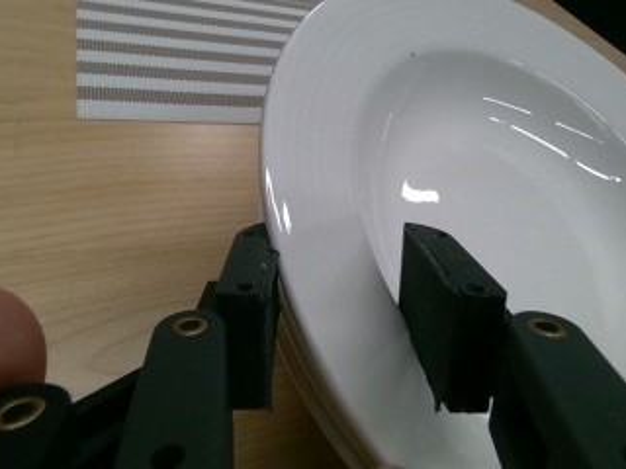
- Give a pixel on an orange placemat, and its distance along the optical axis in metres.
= not found
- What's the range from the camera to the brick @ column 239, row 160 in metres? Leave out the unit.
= no brick in view
